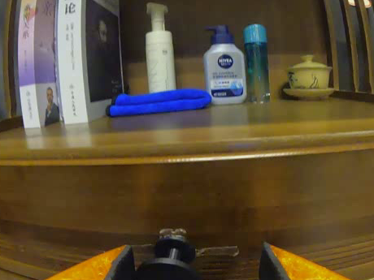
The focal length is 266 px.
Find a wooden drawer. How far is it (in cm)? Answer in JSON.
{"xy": [204, 207], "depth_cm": 15.5}
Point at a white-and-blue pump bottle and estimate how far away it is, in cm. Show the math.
Location: (224, 68)
Endpoints: (204, 66), (244, 64)
Span in the image = sqrt((244 - 204)^2 + (66 - 64)^2) = 40 px
Actual span ≈ 5.9 cm
Depth = focal length * actual span / span in the image = 266 * 5.9 / 40 = 39.2 cm
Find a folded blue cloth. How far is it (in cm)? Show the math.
Location: (159, 102)
Endpoints: (110, 107), (210, 97)
Span in the image = sqrt((210 - 110)^2 + (107 - 97)^2) = 100 px
Actual span ≈ 13.4 cm
Depth = focal length * actual span / span in the image = 266 * 13.4 / 100 = 35.6 cm
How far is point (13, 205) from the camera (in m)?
0.161
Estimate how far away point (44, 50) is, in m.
0.289
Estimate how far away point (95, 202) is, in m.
0.156
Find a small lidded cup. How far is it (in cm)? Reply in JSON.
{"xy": [309, 73], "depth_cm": 38.6}
